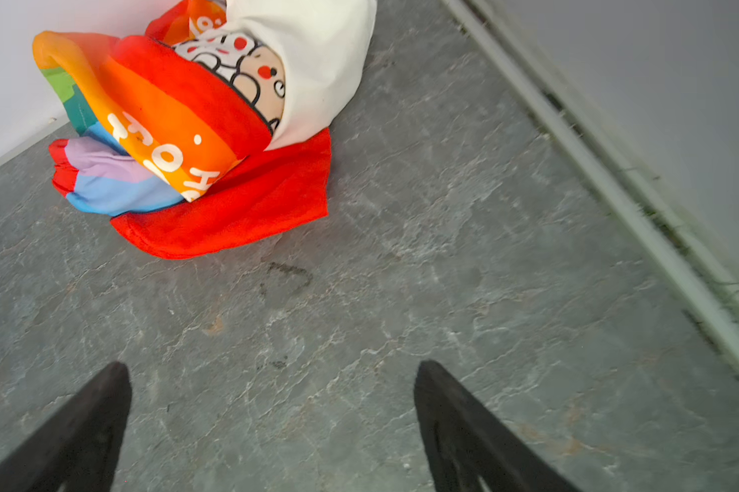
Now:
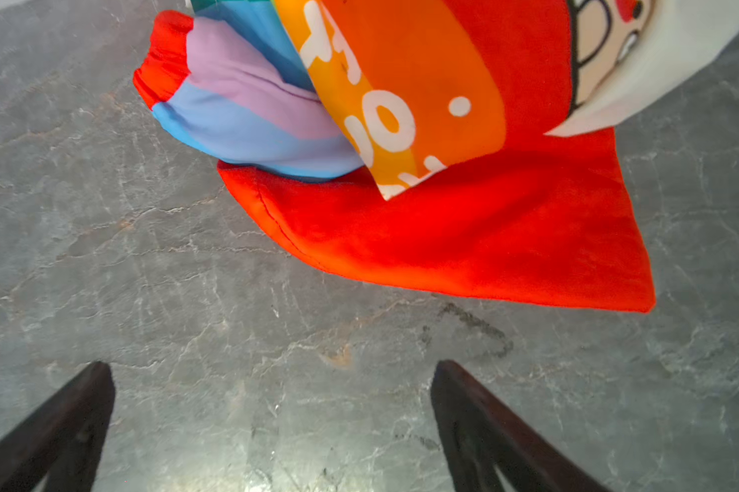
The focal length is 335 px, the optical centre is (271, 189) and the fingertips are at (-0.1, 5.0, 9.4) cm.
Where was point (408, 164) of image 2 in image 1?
[184, 176]
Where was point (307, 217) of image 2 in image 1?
[155, 228]
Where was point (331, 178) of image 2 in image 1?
[172, 204]
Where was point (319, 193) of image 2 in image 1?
[164, 215]
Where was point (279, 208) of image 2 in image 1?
[140, 229]
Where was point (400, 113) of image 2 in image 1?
[174, 152]
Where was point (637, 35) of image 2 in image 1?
[281, 82]
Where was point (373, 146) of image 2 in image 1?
[161, 171]
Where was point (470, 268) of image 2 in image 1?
[246, 222]
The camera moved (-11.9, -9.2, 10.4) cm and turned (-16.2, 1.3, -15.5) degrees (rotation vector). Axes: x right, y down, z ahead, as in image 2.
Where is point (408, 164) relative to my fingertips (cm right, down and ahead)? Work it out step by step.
Match in image 1: (184, 176)
Lens distortion: small
Without the rotation = (184, 176) rotated by (16.2, -1.3, 15.5) degrees = (191, 52)
Shift in x = 191 − 408 = -217 px
Pixels from centre = 191 − 271 = -80 px
Depth = (focal length × move right − pixels from centre × move ahead) / shift = (335 × (-11.9) − (-80) × 10.4) / (-217) = (-3986.5 − (-832)) / (-217) = -3154.5 / (-217) = 14.5 cm
Right of the camera = (x − centre x) × depth / focal length = (408 − 271) × 14.5 / 335 = 5.9 cm
Down from the camera = (y − centre y) × depth / focal length = (164 − 189) × 14.5 / 335 = -1.1 cm
From the fingertips = (right, down, depth) − fingertips = (5.9, -1.1, 14.5) − (-0.1, 5.0, 9.4) = (6.0, -6.1, 5.1) cm
Is that point where the fingertips would close? no
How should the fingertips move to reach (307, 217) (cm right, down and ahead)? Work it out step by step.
Match in image 1: (155, 228)
Lens distortion: small
Without the rotation = (155, 228) rotated by (16.2, -1.3, 15.5) degrees = (151, 99)
Shift in x = 151 − 307 = -156 px
Pixels from centre = 151 − 271 = -120 px
Depth = (focal length × move right − pixels from centre × move ahead) / shift = (335 × (-11.9) − (-120) × 10.4) / (-156) = (-3986.5 − (-1248)) / (-156) = -2738.5 / (-156) = 17.6 cm
Right of the camera = (x − centre x) × depth / focal length = (307 − 271) × 17.6 / 335 = 1.9 cm
Down from the camera = (y − centre y) × depth / focal length = (217 − 189) × 17.6 / 335 = 1.5 cm
From the fingertips = (right, down, depth) − fingertips = (1.9, 1.5, 17.6) − (-0.1, 5.0, 9.4) = (2.0, -3.5, 8.2) cm
Is that point where the fingertips would close? no
